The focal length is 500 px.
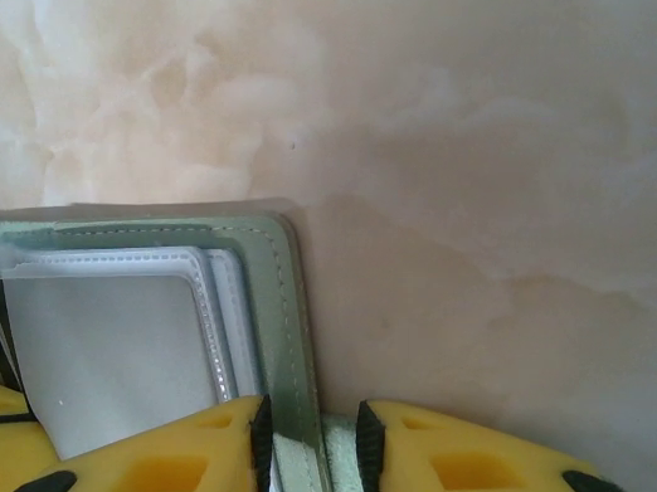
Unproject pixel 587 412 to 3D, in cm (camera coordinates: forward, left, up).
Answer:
(7.6, -3.9, -2.5)

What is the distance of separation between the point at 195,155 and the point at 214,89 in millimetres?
13

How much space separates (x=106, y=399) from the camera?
0.371 feet

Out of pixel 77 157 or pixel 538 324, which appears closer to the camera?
pixel 538 324

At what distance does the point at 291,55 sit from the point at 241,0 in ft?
0.040

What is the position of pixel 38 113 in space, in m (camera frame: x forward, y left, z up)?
(0.104, 0.063, 0.029)

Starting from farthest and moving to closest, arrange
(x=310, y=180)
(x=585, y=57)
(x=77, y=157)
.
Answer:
(x=77, y=157) → (x=310, y=180) → (x=585, y=57)

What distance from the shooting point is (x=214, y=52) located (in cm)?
8.2

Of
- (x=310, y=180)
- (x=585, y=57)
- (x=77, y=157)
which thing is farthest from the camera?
(x=77, y=157)

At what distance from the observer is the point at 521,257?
0.237 ft

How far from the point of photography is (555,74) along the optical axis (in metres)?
0.063

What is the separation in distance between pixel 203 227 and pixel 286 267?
0.73 inches

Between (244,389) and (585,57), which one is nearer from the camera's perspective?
(585,57)

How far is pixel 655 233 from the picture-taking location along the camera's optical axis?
6.4cm

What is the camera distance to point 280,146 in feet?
0.270

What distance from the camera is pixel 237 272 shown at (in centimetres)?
8.8

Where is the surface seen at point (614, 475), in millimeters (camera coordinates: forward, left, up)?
(77, -44, -35)

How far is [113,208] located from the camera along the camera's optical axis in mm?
103

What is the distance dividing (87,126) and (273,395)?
0.066 m

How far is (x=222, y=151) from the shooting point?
87mm

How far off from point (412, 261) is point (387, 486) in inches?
1.36

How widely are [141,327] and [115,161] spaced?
0.034 metres

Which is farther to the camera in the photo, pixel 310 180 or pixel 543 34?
pixel 310 180
